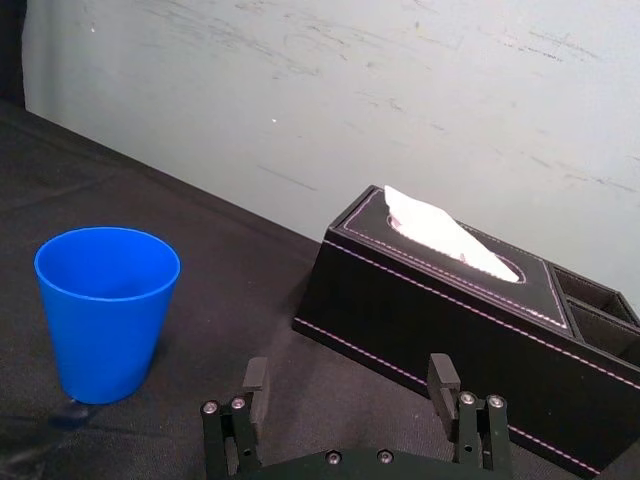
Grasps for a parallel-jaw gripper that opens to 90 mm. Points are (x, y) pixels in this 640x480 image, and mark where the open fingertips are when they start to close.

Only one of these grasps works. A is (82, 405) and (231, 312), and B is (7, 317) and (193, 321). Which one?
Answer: B

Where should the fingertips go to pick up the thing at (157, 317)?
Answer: [[11, 305], [192, 302]]

